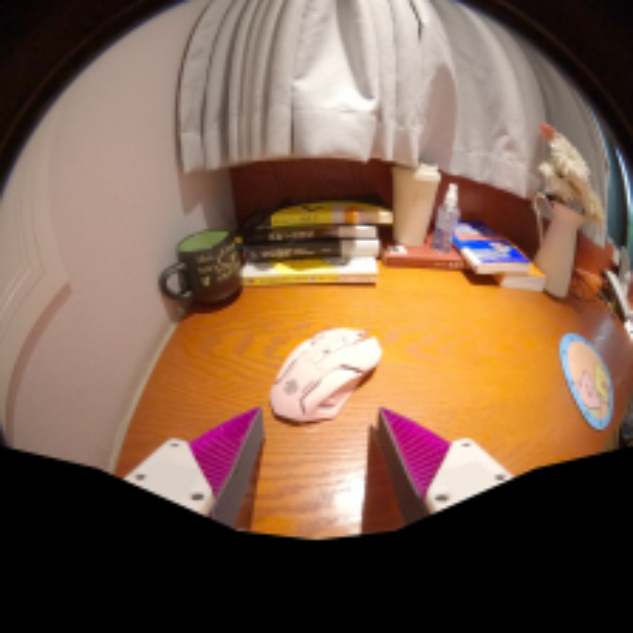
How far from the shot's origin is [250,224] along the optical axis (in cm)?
42.5

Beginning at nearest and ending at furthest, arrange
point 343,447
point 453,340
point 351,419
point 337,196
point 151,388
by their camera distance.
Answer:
point 343,447 → point 351,419 → point 151,388 → point 453,340 → point 337,196

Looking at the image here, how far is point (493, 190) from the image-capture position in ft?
1.433

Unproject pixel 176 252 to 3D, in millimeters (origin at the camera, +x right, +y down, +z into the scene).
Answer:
(-208, -93, 316)

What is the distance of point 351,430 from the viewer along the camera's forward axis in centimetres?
20.2

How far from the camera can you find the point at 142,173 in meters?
0.202

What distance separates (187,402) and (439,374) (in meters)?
0.272

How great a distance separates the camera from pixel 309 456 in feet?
0.606

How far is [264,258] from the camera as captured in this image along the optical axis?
39.1 cm

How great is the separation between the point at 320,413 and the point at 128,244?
27.5 centimetres

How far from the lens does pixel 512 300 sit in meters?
0.340

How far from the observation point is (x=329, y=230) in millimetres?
378

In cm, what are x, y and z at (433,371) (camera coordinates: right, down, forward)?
(12.8, 6.1, 24.6)

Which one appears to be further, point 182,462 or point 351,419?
point 351,419

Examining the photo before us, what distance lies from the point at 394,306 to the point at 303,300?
129mm

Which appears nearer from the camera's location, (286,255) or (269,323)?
(269,323)

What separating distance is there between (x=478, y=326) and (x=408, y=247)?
208mm

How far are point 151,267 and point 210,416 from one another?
0.199 meters

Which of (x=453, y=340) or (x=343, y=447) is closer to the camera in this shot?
(x=343, y=447)

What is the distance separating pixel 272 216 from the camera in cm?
39.3

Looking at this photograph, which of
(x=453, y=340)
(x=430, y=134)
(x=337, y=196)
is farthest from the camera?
(x=337, y=196)

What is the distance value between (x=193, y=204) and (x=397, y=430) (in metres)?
0.415

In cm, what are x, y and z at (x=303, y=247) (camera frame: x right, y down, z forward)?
(-2.1, -10.8, 38.1)
